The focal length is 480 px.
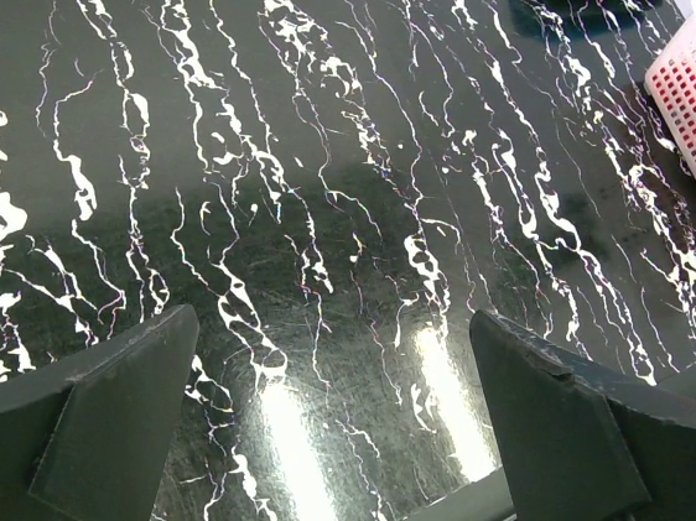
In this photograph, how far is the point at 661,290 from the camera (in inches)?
19.85

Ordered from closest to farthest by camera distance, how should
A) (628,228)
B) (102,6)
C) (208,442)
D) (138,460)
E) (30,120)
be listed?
1. (138,460)
2. (208,442)
3. (30,120)
4. (102,6)
5. (628,228)

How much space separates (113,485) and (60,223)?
292 millimetres

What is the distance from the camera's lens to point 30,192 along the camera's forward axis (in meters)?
0.33

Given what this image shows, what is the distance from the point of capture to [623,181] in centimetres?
53.8

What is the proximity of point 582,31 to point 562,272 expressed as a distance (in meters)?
0.34

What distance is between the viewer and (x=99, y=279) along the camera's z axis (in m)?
0.33

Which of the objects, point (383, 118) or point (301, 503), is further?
point (383, 118)

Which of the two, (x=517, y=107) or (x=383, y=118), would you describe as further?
(x=517, y=107)

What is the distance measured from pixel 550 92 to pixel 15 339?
22.05 inches

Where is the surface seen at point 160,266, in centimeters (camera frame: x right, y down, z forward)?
(-13.6, 0.4, 34.6)

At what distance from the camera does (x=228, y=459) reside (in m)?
0.32

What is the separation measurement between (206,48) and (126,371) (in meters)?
0.39

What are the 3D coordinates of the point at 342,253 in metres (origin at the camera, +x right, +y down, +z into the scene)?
(-0.005, -0.006, 0.398)

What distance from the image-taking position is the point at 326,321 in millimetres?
375

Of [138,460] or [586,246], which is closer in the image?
[138,460]

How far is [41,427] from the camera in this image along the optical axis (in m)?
0.07

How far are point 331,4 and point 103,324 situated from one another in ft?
1.22

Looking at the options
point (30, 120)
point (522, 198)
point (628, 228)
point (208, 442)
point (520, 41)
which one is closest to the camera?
point (208, 442)

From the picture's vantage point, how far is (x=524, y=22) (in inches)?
22.53

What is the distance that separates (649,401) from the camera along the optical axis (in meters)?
0.08

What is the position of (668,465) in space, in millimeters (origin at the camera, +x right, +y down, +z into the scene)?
(42, 27, 63)

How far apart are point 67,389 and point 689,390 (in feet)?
1.83
